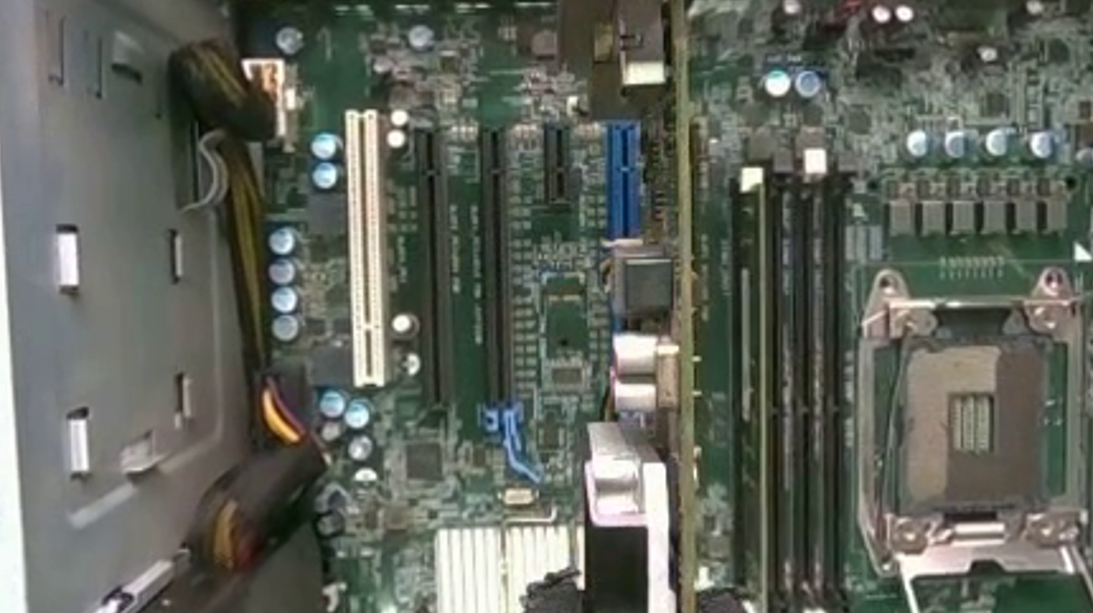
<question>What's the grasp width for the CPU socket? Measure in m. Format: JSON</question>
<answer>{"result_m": 0.077}</answer>
